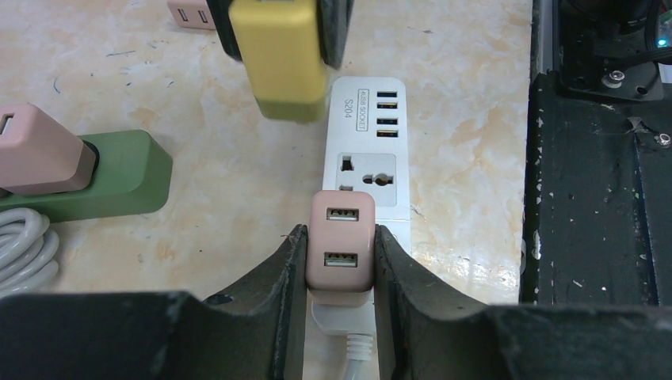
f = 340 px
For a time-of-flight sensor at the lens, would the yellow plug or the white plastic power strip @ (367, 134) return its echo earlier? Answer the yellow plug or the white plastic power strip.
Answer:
the yellow plug
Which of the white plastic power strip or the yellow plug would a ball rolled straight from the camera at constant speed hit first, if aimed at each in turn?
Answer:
the yellow plug
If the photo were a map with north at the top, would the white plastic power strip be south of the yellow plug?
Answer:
yes
